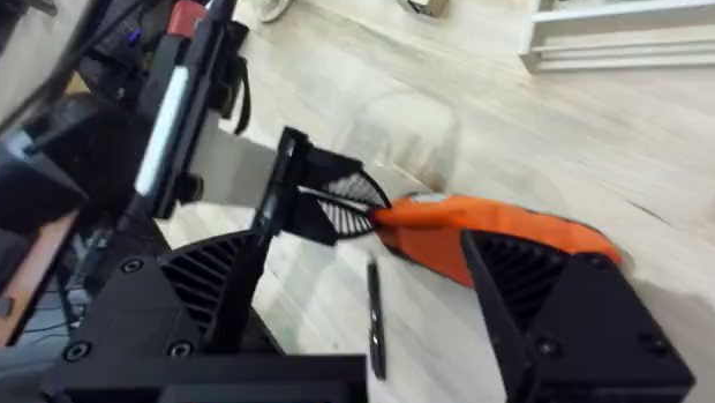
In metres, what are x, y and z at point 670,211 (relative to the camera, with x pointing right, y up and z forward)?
(0.259, -0.009, 0.347)

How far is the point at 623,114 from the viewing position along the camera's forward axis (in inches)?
15.13

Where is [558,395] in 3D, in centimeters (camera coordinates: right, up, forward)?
(4.8, -4.6, 10.1)

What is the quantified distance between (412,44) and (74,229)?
1368 millimetres

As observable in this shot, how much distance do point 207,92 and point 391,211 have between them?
20.9cm

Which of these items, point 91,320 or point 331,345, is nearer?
point 91,320

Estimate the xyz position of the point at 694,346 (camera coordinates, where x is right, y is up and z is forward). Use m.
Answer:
(0.257, -0.111, 0.321)

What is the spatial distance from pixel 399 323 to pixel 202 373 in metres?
0.394

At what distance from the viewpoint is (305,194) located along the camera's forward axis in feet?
1.271

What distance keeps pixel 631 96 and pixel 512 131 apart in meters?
0.108

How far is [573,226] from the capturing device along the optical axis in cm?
34.7

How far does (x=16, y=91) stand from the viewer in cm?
213.1

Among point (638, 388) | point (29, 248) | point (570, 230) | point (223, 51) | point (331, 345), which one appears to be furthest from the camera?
point (29, 248)

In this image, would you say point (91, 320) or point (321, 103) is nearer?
point (91, 320)

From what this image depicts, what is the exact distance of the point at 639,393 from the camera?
0.098m

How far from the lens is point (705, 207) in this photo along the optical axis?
33.4 centimetres

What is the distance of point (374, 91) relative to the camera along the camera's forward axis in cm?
57.0

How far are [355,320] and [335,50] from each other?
393 millimetres

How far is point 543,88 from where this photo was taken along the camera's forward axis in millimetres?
433

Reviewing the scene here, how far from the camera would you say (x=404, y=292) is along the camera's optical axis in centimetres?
47.9

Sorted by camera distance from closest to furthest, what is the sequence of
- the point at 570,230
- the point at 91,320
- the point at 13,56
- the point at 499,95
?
the point at 91,320
the point at 570,230
the point at 499,95
the point at 13,56

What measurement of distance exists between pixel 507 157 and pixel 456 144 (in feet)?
0.206

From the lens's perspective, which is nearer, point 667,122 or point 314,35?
point 667,122
